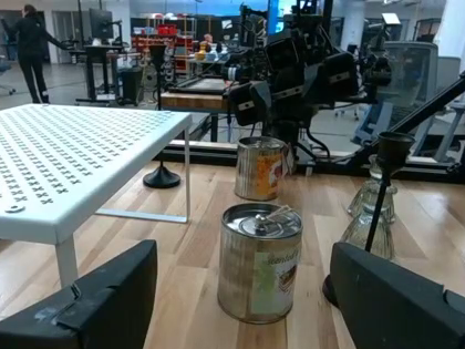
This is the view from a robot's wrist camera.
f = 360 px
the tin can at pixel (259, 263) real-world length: 11.2 cm
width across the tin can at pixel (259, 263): 7.0 cm
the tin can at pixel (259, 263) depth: 30.6 cm
